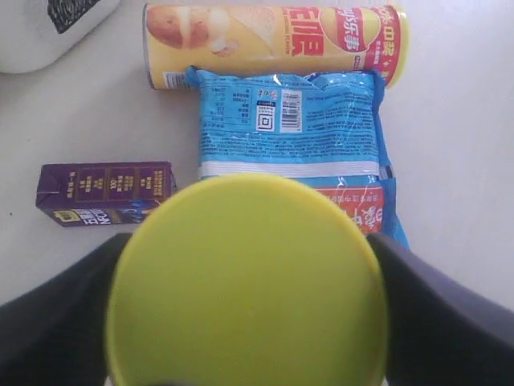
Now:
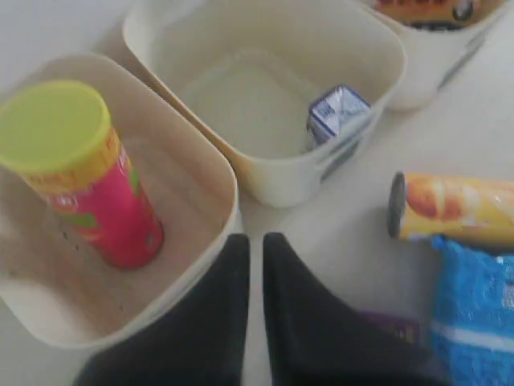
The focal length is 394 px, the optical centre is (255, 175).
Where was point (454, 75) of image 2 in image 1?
out of view
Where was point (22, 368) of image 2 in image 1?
out of view
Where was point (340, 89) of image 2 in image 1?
out of view
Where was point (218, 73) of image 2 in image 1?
out of view
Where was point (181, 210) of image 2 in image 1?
out of view
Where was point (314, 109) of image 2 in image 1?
out of view
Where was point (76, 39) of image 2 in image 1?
out of view
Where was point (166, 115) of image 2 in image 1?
out of view
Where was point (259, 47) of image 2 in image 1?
out of view
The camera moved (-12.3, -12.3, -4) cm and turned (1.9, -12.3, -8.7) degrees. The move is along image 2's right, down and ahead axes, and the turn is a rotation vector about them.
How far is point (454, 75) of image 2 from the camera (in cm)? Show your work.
In image 1: out of view, so can't triangulate
Depth by eye ≈ 46.1 cm
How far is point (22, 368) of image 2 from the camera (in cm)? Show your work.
In image 1: out of view, so can't triangulate
Depth by eye ≈ 39.7 cm
